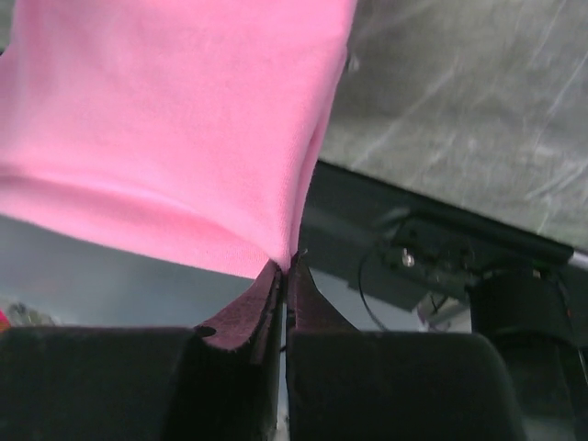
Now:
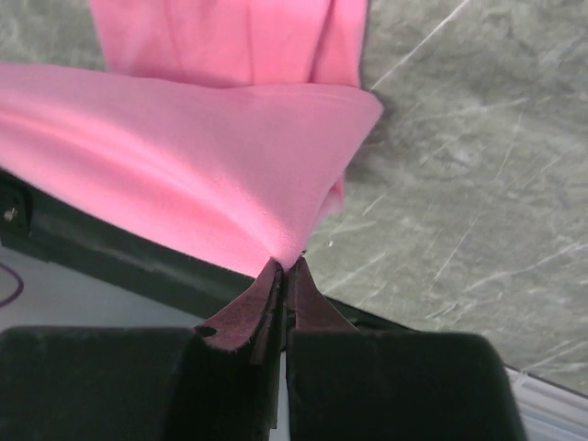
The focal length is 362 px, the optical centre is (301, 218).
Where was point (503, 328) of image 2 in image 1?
out of view
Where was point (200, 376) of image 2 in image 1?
on the gripper
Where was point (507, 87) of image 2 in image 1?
out of view
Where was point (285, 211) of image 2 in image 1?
moved
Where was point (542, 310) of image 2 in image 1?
out of view
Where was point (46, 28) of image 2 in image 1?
out of view
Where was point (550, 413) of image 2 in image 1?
out of view
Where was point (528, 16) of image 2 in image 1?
out of view
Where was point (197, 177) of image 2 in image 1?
moved
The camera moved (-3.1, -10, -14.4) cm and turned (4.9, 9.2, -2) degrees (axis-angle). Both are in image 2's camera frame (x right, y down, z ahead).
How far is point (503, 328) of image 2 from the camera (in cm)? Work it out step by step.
Match in image 1: out of view, so can't triangulate
Depth by eye ≈ 39.5 cm
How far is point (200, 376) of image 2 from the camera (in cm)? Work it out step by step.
Match in image 1: it moves with the camera, so can't triangulate
Depth by eye ≈ 3.8 cm
